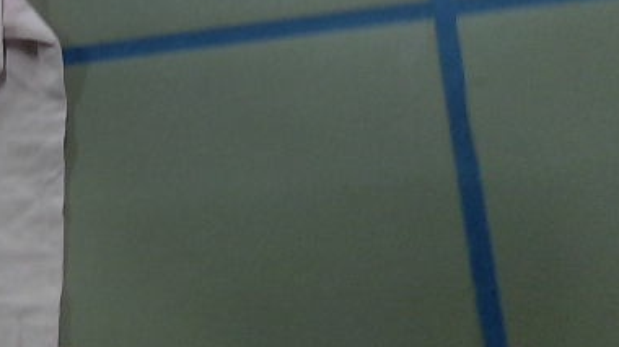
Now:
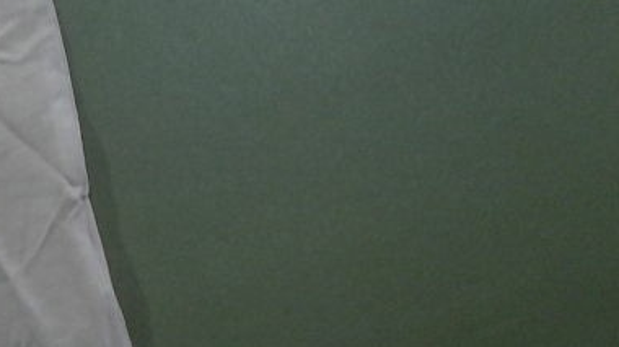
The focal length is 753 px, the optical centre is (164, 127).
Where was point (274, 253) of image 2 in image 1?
out of view
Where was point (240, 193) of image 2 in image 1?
out of view
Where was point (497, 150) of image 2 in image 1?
out of view
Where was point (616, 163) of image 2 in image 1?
out of view
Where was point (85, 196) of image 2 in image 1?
out of view
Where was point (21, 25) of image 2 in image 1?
out of view
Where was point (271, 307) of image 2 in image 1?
out of view
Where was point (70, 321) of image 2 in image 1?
out of view
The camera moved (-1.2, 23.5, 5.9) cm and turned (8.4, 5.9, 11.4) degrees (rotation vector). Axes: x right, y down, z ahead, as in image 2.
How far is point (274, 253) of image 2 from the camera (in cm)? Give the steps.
Same point in image 1: out of view, so can't triangulate
Depth: about 22.4 cm
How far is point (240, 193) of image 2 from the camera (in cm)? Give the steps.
Same point in image 1: out of view, so can't triangulate
Depth: about 23.1 cm
